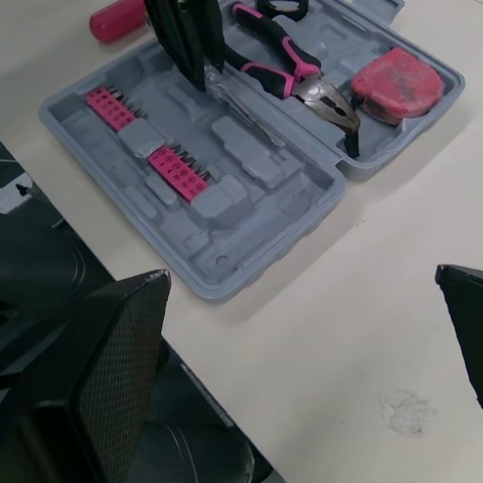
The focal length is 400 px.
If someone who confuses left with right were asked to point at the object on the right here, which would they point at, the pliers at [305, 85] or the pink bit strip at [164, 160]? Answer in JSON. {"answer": "the pink bit strip"}
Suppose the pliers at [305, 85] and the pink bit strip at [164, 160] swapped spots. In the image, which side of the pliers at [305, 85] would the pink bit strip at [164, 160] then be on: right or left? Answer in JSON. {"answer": "right"}
